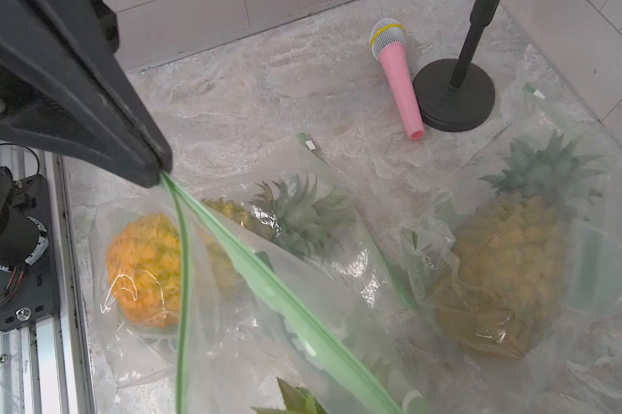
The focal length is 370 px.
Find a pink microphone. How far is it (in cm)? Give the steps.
Position in the image: (389, 35)
Opposite edges: (383, 19), (405, 131)
Size in pixels = √((405 − 383)² + (131 − 19)²) = 114 px
Actual size ≈ 15.8 cm
Distance = focal length × actual size ÷ size in pixels = 370 × 15.8 ÷ 114 = 51.3 cm
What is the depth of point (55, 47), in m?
0.118
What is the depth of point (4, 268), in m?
0.464
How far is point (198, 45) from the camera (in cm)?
68.7
